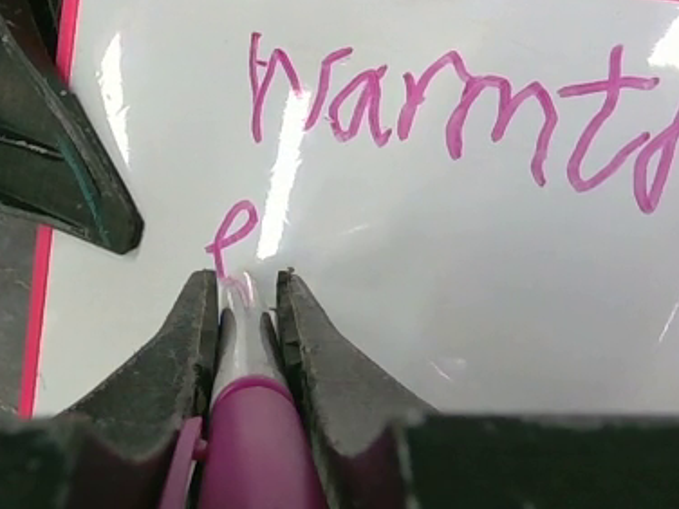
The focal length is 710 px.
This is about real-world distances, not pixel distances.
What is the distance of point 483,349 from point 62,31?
161mm

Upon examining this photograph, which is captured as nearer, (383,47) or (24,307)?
(383,47)

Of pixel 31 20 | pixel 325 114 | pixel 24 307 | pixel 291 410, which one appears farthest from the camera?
pixel 24 307

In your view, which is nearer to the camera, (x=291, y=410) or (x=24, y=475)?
(x=24, y=475)

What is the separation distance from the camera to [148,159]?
21.5cm

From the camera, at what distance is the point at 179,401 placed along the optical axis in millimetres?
84

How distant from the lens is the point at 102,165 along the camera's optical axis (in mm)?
214

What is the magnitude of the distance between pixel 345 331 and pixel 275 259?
0.029 metres

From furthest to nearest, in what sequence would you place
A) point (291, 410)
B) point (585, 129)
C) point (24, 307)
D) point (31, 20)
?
point (24, 307), point (31, 20), point (585, 129), point (291, 410)

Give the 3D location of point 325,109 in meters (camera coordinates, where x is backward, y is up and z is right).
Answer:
(-0.194, 0.040, -0.004)

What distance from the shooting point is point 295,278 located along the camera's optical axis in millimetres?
143

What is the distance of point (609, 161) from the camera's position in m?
0.172

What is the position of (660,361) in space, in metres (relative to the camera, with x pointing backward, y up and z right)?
(-0.176, -0.025, 0.074)

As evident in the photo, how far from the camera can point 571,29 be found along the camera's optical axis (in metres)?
0.170

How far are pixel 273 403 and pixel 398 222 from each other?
10.8 cm

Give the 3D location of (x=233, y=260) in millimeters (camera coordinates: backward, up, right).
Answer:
(-210, -2, -32)

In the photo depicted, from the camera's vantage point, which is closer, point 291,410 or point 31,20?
point 291,410

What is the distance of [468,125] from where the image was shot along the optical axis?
7.16 inches

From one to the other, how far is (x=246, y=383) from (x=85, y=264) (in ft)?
0.495

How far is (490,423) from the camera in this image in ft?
0.122

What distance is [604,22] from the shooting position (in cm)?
16.8

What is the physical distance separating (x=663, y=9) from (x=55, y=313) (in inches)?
7.91

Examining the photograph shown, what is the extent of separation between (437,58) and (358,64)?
0.070ft
